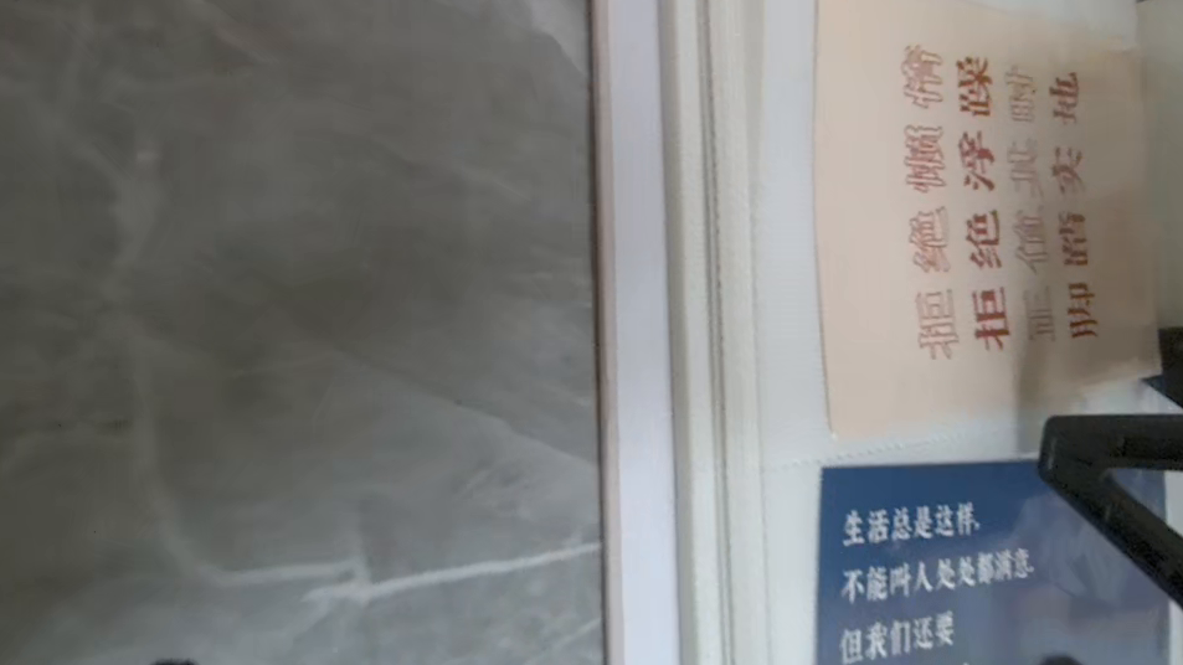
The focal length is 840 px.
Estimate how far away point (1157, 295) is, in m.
0.26
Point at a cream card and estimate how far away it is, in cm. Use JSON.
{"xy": [987, 278], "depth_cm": 21.5}
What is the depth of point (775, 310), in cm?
17.0
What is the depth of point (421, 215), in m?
0.14
